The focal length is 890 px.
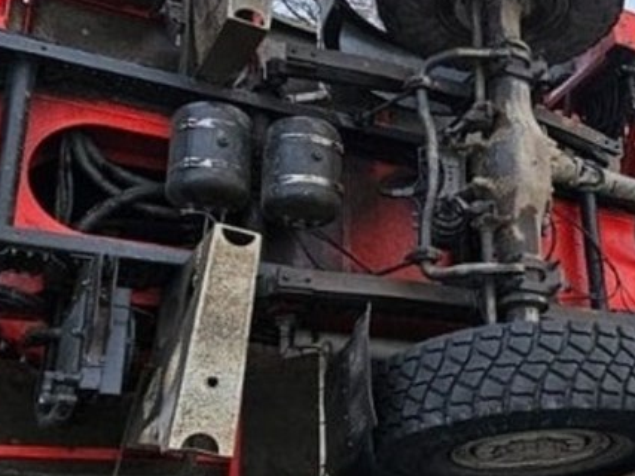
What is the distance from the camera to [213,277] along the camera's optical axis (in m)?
2.31

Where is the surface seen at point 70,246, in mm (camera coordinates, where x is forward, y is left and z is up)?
(2581, 709, -18)

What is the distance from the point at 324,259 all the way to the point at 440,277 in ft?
1.90

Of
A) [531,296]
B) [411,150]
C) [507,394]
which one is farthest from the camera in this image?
[411,150]

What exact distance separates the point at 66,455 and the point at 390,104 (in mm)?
1591

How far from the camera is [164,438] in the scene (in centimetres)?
214

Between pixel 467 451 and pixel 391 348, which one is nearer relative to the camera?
pixel 467 451

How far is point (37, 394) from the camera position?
8.57 ft

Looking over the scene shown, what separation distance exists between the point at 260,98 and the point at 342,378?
3.28 ft

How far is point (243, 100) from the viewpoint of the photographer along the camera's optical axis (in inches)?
119

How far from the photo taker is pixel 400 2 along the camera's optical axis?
3.21 meters

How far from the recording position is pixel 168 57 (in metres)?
3.41

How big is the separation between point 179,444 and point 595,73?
2.92 metres

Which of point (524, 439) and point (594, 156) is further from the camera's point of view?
point (594, 156)

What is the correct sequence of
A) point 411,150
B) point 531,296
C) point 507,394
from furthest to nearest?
1. point 411,150
2. point 531,296
3. point 507,394

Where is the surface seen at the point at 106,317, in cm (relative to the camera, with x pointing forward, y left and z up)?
(252, 59, -22)

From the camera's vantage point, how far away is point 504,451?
106 inches

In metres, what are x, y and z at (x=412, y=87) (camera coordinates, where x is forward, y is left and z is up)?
(3.05, -0.33, 0.53)

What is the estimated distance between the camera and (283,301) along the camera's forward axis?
9.58ft

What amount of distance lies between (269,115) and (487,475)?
1384mm

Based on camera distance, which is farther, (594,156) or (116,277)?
(594,156)

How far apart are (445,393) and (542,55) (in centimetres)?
153

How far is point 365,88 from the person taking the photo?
128 inches
